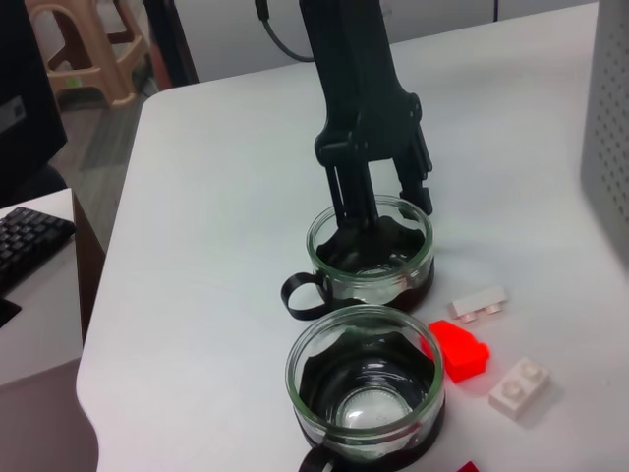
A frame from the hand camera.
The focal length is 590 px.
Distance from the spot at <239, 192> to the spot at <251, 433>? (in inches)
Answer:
~8.9 in
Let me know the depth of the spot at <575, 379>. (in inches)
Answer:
~12.3 in
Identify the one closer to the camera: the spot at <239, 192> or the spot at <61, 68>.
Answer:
The spot at <239, 192>
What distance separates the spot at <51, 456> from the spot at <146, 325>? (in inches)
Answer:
~17.0 in
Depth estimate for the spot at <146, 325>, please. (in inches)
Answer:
~15.6 in
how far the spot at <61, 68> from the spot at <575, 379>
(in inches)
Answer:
~96.9 in
